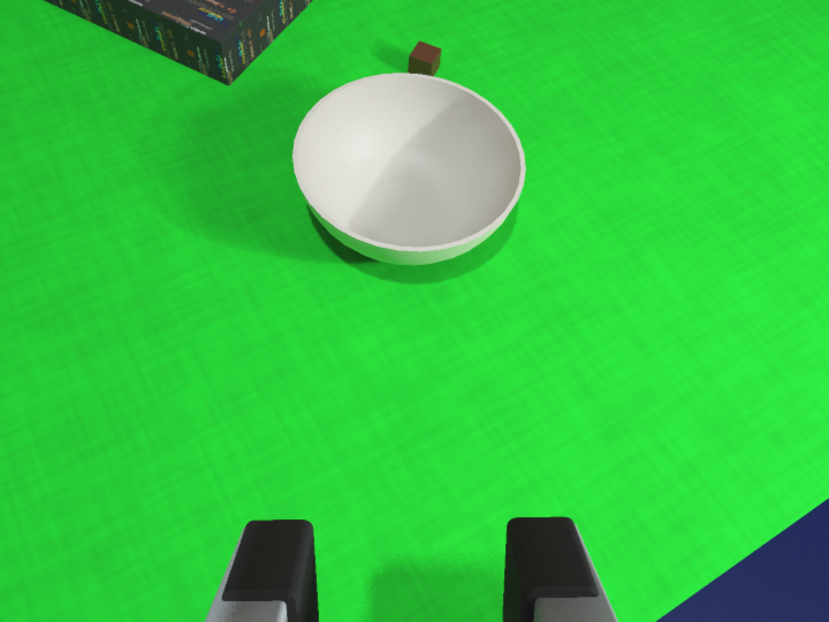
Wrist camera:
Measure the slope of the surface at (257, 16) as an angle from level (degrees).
89 degrees
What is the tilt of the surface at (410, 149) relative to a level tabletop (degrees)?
40 degrees
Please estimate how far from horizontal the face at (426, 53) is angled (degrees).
1 degree
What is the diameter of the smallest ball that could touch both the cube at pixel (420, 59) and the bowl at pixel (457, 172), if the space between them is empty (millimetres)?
64 millimetres
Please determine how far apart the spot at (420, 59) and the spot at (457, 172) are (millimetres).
107 millimetres
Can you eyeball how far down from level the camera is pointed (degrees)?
60 degrees
